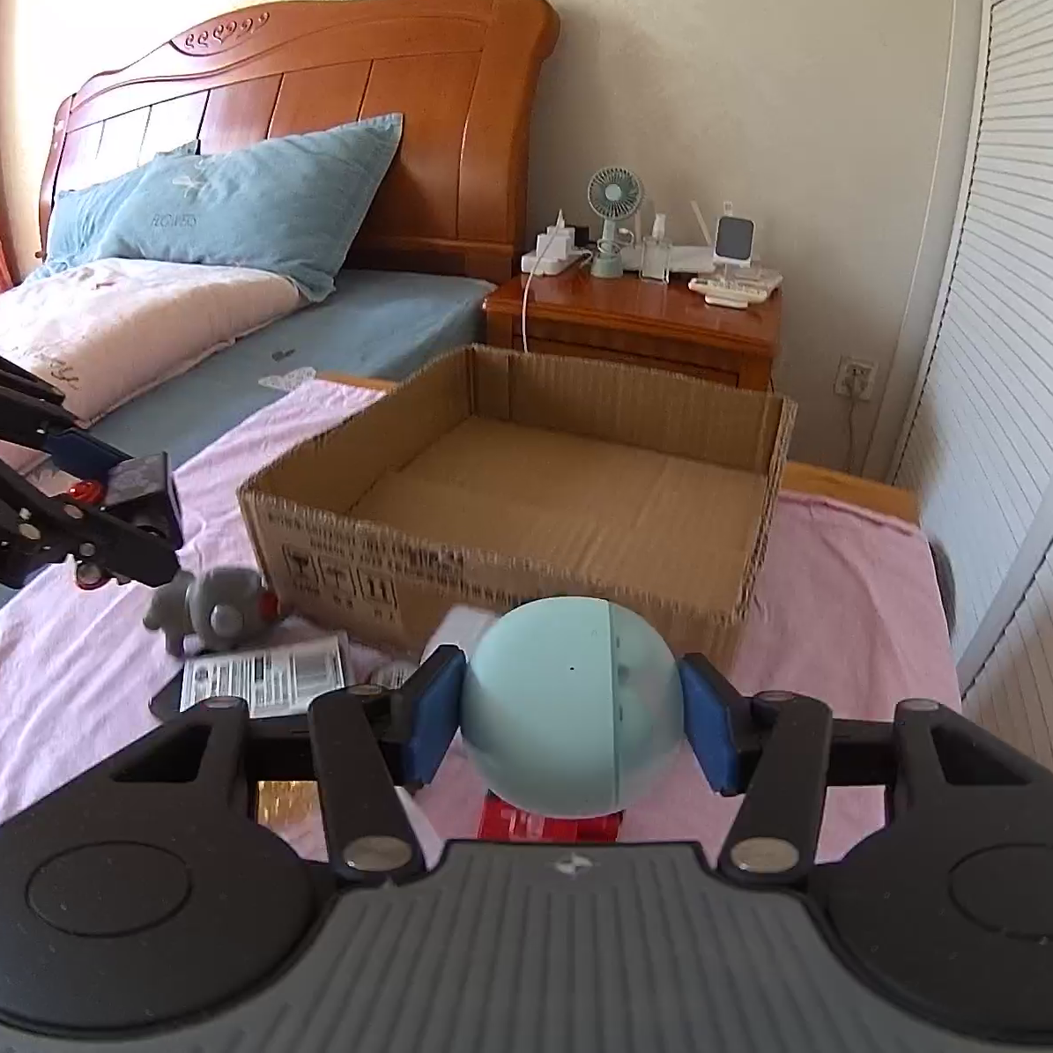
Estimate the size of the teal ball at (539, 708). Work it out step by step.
Actual span: about 4.2 cm
Endpoints: (461, 708), (682, 708)
Apparent span = 682 - 461 = 221 px
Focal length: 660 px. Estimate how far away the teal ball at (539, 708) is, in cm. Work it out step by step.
Depth = focal length * actual span / apparent span = 660 * 4.2 / 221 = 12.5 cm
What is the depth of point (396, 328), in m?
0.970
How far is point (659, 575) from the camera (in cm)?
36.4
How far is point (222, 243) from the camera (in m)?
1.018
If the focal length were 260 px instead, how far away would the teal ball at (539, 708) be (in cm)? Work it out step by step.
Depth = focal length * actual span / apparent span = 260 * 4.2 / 221 = 4.9 cm
